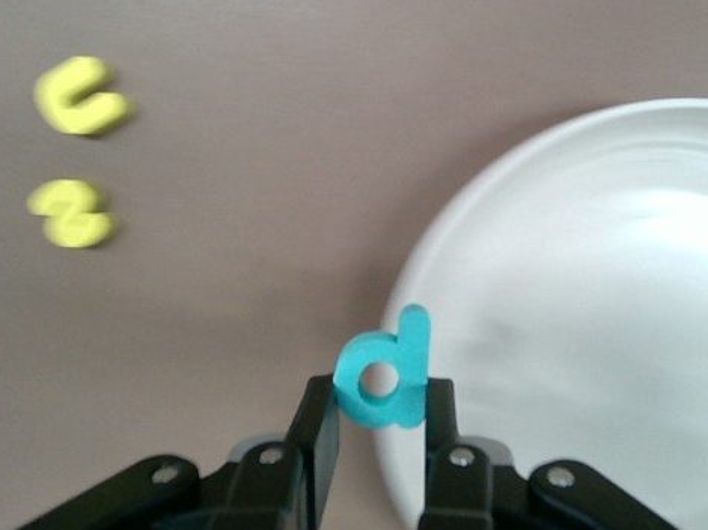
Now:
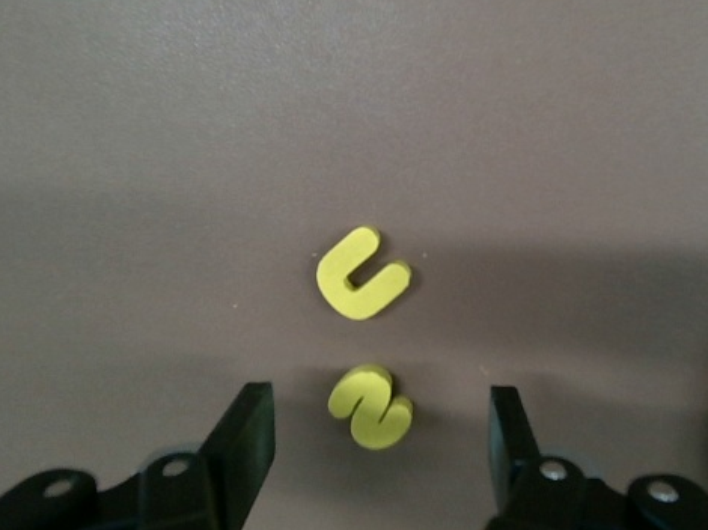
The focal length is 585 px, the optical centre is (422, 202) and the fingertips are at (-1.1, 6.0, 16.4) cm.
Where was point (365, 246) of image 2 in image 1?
[86, 72]
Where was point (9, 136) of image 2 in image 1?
out of view
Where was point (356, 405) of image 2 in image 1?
[55, 208]
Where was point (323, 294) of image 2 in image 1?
[35, 104]
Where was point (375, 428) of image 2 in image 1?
[71, 230]
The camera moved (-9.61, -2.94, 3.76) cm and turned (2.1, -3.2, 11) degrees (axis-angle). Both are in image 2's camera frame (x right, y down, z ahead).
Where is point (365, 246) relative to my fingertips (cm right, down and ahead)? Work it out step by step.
In image 1: (86, 72)
Lens distortion: small
Corrected for the turn = (86, 72) rotated by (-2.1, 3.2, -11) degrees = (114, 159)
Parallax in x = 114 - 365 = -251 px
Pixels from centre = 114 - 422 = -308 px
Depth = (focal length × move right - pixels from centre × move ahead) / parallax = (585 × (-9.61) - (-308) × 3.76) / (-251) = (-5621.85 - (-1158.08)) / (-251) = -4463.77 / (-251) = 17.8 cm
Right of the camera = (x - centre x) × depth / focal length = (365 - 422) × 17.8 / 585 = -1.7 cm
Down from the camera = (y - centre y) × depth / focal length = (246 - 202) × 17.8 / 585 = 1.3 cm
Offset = (right, down, depth) - fingertips = (-1.7, 1.3, 17.8) - (-1.1, 6.0, 16.4) = (-0.6, -4.7, 1.4) cm
Between the fingers? no
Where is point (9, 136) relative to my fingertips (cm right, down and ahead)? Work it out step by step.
In image 1: out of view, so can't triangulate
Depth by eye ≈ 18.3 cm
Right of the camera ≈ -13.1 cm
Down from the camera ≈ -2.1 cm
Offset = (right, down, depth) - fingertips = (-13.1, -2.1, 18.3) - (-1.1, 6.0, 16.4) = (-12.0, -8.1, 1.9) cm
Between the fingers? no
